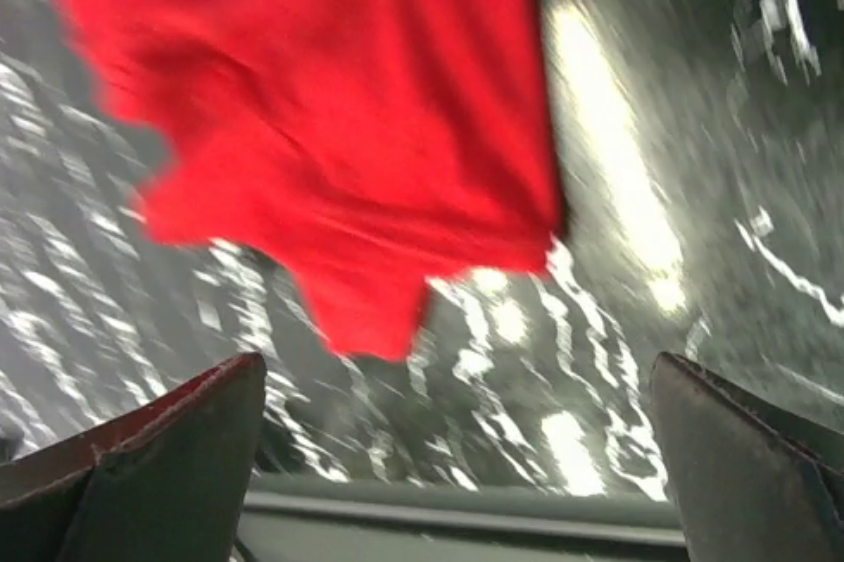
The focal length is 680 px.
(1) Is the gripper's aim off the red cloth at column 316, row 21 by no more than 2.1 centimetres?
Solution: No.
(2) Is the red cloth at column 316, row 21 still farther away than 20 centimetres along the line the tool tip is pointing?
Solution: No.
